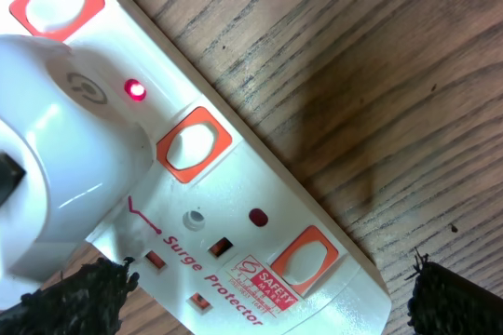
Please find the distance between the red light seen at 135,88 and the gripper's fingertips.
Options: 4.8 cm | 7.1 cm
7.1 cm
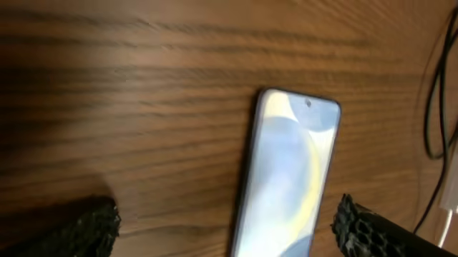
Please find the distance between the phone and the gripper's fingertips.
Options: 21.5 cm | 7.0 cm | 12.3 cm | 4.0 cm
7.0 cm
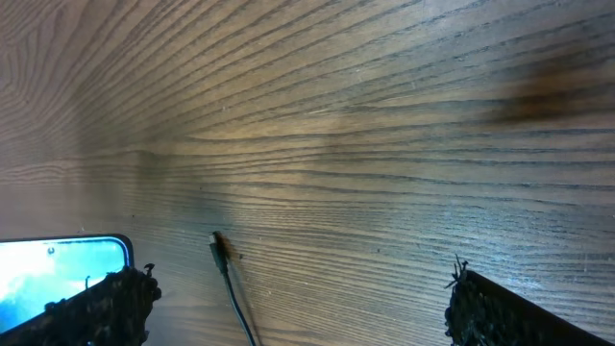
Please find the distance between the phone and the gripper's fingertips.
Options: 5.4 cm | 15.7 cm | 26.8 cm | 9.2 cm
15.7 cm
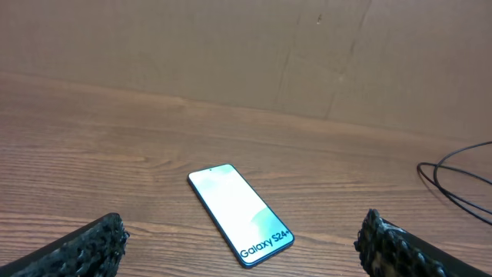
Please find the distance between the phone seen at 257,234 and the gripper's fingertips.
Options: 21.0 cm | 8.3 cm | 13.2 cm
21.0 cm
